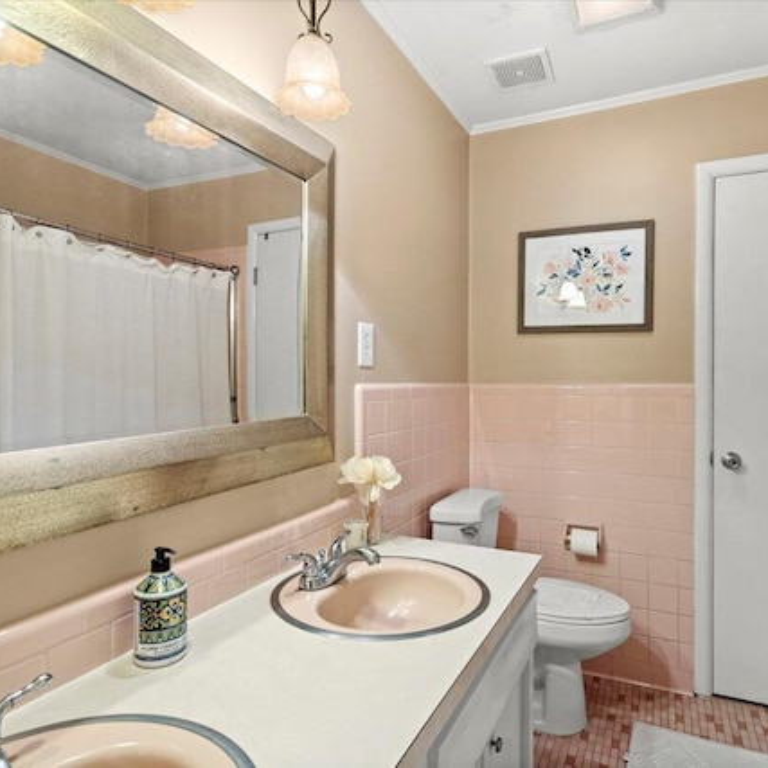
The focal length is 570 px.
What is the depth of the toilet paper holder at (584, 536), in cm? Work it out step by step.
Edge pixels: (564, 535), (602, 539)
Real size: about 15.8 cm
Size in the image = sqrt((602 - 564)^2 + (539 - 535)^2) = 38 px
Depth = focal length * real size / size in the image = 570 * 15.8 / 38 = 237.0 cm
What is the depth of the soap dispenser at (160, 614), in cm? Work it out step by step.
Edge pixels: (160, 546), (160, 667)
Real size: about 18.7 cm
Size in the image = 667 - 546 = 121 px
Depth = focal length * real size / size in the image = 570 * 18.7 / 121 = 88.1 cm
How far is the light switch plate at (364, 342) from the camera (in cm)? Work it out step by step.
Edge pixels: (366, 322), (365, 368)
Real size: about 13.7 cm
Size in the image = sqrt((366 - 365)^2 + (368 - 322)^2) = 46 px
Depth = focal length * real size / size in the image = 570 * 13.7 / 46 = 169.8 cm
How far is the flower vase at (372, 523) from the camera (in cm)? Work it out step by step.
Edge pixels: (373, 501), (374, 544)
Real size: about 11.8 cm
Size in the image = sqrt((374 - 373)^2 + (544 - 501)^2) = 43 px
Depth = focal length * real size / size in the image = 570 * 11.8 / 43 = 156.4 cm
